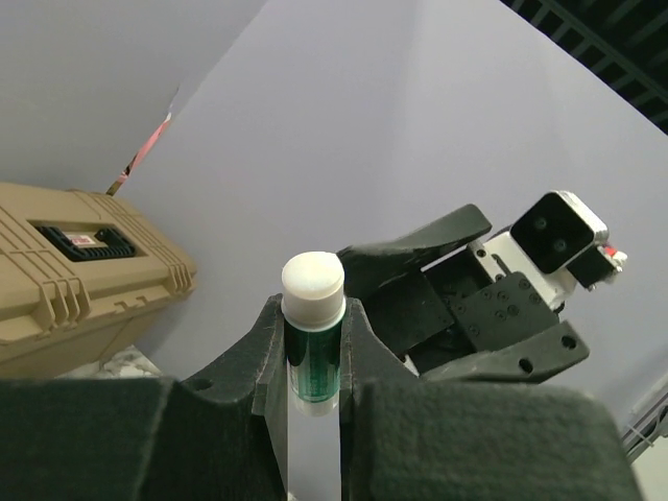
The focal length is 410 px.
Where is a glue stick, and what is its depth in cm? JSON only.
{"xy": [314, 300], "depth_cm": 11.2}
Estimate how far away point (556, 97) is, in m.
0.71
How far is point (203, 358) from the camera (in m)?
0.83
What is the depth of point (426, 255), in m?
0.24
